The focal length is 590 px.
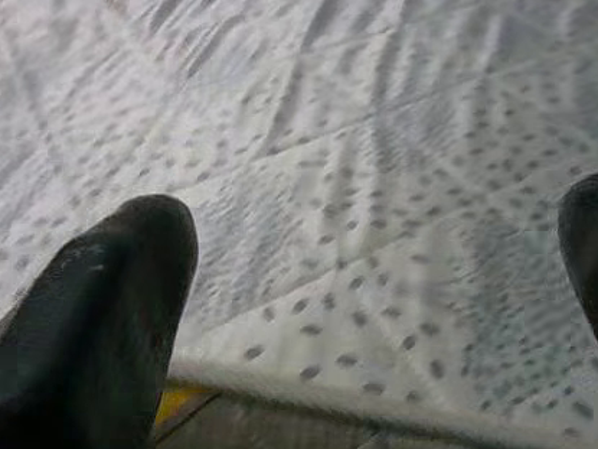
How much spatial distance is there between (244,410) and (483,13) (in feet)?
1.30

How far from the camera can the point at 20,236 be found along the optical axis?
1.104ft

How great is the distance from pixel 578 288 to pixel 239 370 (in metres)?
0.20

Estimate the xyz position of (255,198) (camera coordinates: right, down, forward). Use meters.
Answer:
(-0.025, -0.015, 0.342)

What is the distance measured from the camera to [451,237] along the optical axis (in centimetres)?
31.1

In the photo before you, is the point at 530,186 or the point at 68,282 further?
the point at 530,186

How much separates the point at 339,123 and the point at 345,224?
95mm

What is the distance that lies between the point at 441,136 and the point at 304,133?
8.9 cm

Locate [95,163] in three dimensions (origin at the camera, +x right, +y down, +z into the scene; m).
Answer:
(-0.127, -0.038, 0.377)

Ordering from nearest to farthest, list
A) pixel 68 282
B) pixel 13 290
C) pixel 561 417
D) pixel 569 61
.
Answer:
pixel 68 282 → pixel 561 417 → pixel 13 290 → pixel 569 61

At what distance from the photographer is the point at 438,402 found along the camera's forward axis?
0.25 m

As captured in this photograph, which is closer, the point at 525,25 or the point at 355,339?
the point at 355,339

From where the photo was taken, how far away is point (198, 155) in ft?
1.23

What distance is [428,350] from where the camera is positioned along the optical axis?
0.872ft

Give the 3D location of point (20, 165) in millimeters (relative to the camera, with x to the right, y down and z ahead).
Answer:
(-175, -38, 382)

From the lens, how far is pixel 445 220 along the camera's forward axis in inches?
12.58

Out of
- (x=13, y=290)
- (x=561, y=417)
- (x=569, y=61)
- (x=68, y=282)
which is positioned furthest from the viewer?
(x=569, y=61)

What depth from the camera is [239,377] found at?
26.7 centimetres

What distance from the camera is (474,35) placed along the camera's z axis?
465mm

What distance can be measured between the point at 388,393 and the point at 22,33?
1.477 ft

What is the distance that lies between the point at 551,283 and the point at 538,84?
0.19 m

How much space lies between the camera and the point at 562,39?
45.5 cm

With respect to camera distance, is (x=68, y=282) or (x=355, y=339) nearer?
(x=68, y=282)
